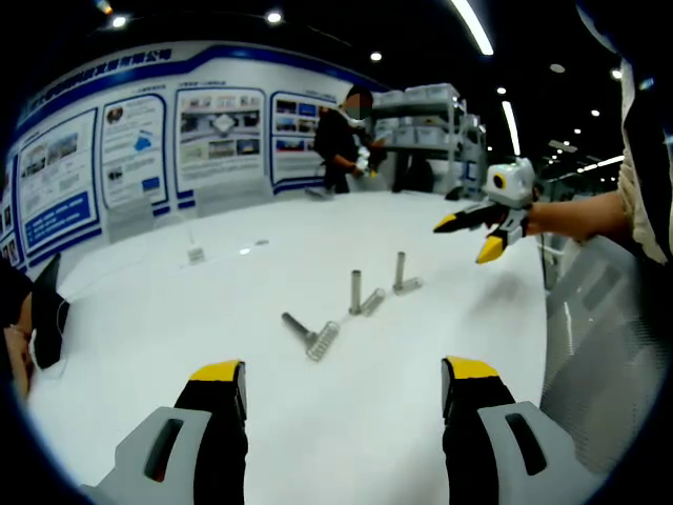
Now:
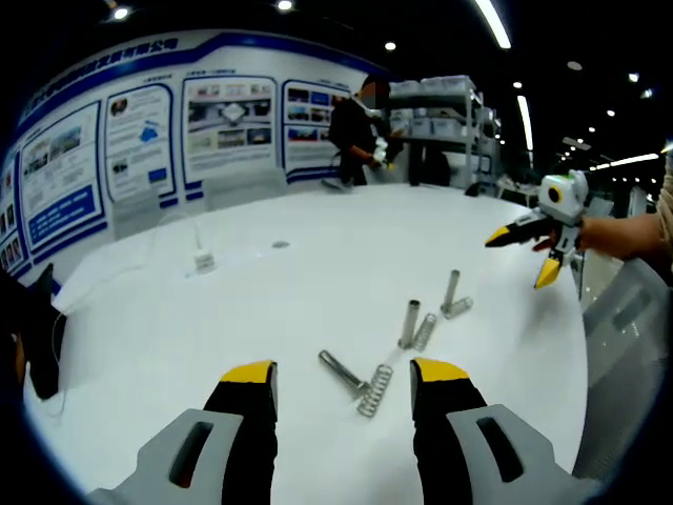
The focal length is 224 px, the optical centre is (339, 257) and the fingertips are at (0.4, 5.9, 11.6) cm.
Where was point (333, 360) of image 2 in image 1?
[291, 318]
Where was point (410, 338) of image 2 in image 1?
[358, 305]
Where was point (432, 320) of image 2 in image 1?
[382, 294]
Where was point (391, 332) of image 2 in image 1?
[344, 303]
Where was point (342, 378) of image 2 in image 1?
[298, 332]
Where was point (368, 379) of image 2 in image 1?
[317, 331]
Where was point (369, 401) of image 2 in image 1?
[318, 349]
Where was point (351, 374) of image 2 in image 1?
[304, 327]
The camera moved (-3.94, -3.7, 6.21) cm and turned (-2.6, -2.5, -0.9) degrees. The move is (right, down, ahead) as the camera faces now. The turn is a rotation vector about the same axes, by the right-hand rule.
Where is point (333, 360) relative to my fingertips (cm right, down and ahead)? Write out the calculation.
Match in image 1: (291, 318)
Lens distortion: too large to triangulate
Estimated depth: about 19.2 cm
Right of the camera: about -0.6 cm
Down from the camera: about 9.5 cm
Offset = (right, down, depth) - fingertips = (-0.6, 9.5, 19.2) - (0.4, 5.9, 11.6) = (-1.0, 3.6, 7.6) cm
Is that point where the fingertips would close? no
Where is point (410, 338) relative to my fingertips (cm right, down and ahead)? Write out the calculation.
Match in image 1: (358, 305)
Lens distortion: too large to triangulate
Estimated depth: about 21.2 cm
Right of the camera: about 7.3 cm
Down from the camera: about 8.3 cm
Offset = (right, down, depth) - fingertips = (7.3, 8.3, 21.2) - (0.4, 5.9, 11.6) = (6.9, 2.4, 9.6) cm
Is that point where the fingertips would close? no
